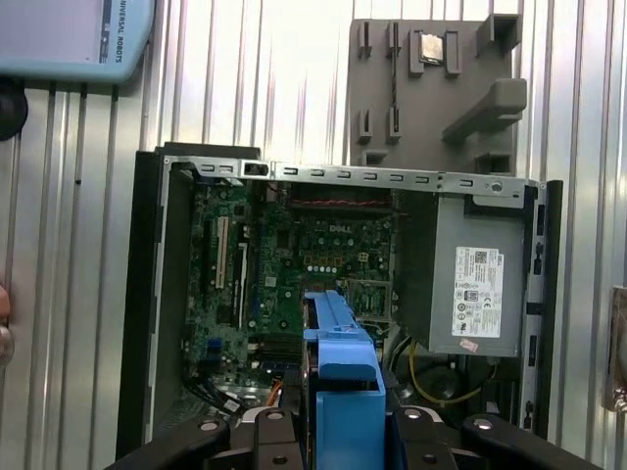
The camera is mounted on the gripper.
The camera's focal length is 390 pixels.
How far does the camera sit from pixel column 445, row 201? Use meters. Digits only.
0.339

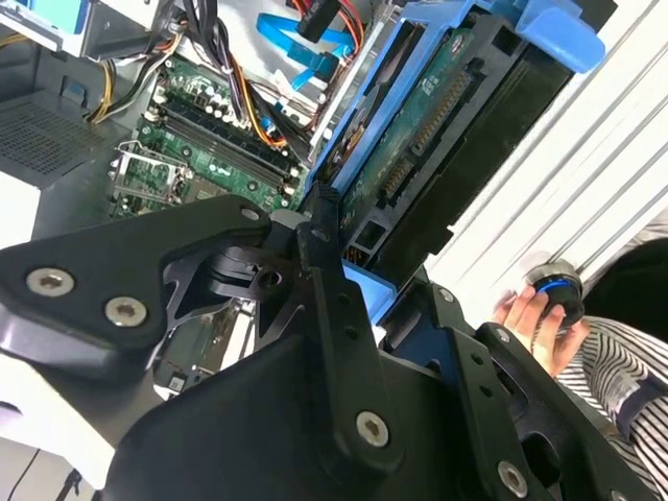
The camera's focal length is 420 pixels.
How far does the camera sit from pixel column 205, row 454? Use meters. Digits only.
0.058

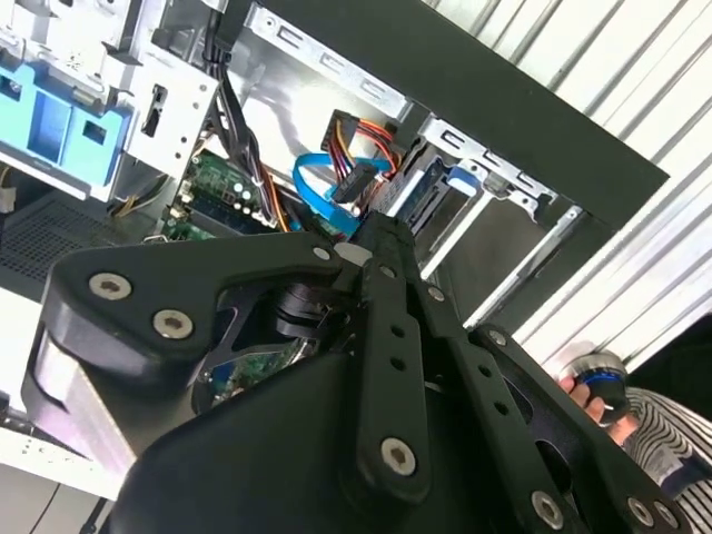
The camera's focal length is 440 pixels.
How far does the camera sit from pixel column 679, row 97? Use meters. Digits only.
0.362

